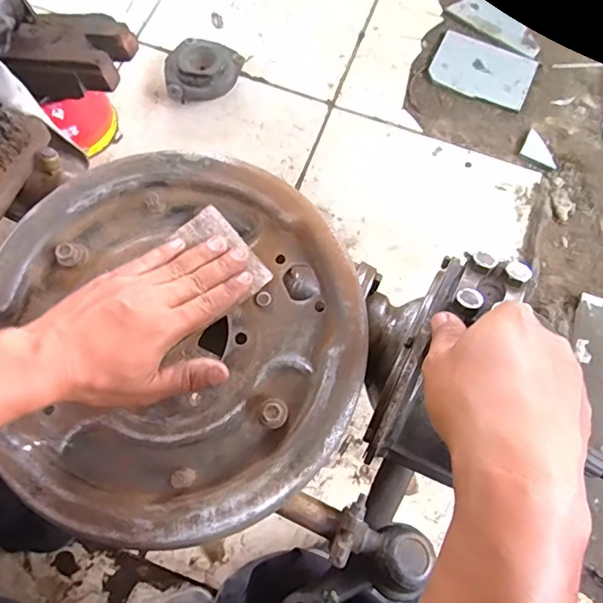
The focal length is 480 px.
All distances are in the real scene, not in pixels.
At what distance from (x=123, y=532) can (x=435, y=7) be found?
3.304 ft

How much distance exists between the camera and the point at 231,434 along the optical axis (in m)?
0.36

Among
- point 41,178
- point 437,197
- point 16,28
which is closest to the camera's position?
point 41,178

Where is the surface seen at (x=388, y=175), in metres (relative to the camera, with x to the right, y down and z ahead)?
(0.152, -0.219, 0.833)

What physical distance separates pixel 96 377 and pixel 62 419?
0.07 meters

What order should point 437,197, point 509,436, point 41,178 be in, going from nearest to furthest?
point 509,436
point 41,178
point 437,197

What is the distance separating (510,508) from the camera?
0.599 feet

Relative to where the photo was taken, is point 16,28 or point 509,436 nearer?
point 509,436

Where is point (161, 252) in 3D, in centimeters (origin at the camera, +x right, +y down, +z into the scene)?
(-11.1, -3.9, 37.7)

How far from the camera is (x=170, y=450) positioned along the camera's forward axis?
1.178 ft

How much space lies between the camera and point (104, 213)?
0.40 metres

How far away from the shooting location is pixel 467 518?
7.51 inches

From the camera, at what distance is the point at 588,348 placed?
73.4 cm

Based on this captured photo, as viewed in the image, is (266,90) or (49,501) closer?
(49,501)

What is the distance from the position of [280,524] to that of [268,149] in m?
0.60

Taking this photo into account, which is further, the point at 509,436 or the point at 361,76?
the point at 361,76

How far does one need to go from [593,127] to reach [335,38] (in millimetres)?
496

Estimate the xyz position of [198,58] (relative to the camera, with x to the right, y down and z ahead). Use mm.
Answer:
(-178, -420, 828)

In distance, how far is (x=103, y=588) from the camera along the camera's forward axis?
624 mm

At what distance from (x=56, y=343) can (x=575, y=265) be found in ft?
2.56

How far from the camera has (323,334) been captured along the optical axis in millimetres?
376

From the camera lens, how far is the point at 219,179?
0.40 m

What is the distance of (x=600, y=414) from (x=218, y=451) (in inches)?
24.55
